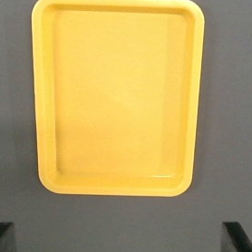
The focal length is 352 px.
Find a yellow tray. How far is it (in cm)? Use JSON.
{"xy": [116, 104], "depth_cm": 60.5}
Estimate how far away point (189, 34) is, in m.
0.566
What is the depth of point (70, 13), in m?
0.564
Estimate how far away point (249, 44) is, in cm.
58.0
